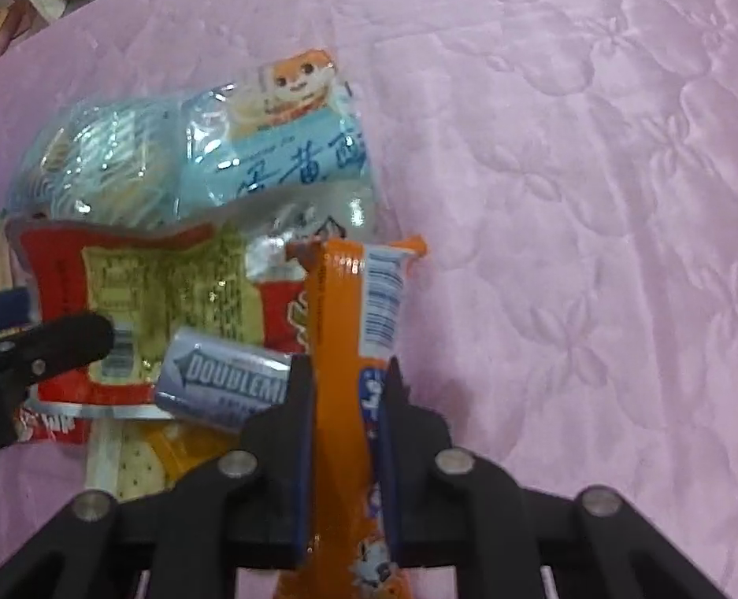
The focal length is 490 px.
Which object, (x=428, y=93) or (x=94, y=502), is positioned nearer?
(x=94, y=502)

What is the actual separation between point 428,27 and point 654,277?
0.17 metres

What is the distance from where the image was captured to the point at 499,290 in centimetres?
16.7

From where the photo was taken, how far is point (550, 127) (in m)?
0.19

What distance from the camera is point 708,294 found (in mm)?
148

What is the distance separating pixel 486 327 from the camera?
164 millimetres

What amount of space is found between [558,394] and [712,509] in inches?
2.90

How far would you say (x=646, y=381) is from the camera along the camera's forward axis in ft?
0.47

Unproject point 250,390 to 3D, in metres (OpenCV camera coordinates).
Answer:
(-0.033, 0.026, 0.131)

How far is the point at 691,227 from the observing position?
15.8cm

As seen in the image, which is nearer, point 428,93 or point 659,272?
point 659,272

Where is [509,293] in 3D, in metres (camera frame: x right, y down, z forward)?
(0.050, -0.001, 0.166)

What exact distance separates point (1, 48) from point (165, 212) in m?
1.96

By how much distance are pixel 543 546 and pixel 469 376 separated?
0.09m

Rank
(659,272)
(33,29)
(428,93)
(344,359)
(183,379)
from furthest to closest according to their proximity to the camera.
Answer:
1. (33,29)
2. (428,93)
3. (659,272)
4. (183,379)
5. (344,359)

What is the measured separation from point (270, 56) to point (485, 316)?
18.7cm

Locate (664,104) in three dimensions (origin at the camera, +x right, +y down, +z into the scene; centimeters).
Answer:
(13.9, -8.5, 17.9)

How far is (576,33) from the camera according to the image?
0.670 feet

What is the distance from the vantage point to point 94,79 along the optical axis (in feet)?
0.92

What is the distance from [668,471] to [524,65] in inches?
7.29

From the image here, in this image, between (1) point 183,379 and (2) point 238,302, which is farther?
(2) point 238,302

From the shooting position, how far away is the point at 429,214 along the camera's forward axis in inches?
7.26

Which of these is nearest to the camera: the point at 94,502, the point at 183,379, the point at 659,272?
the point at 94,502
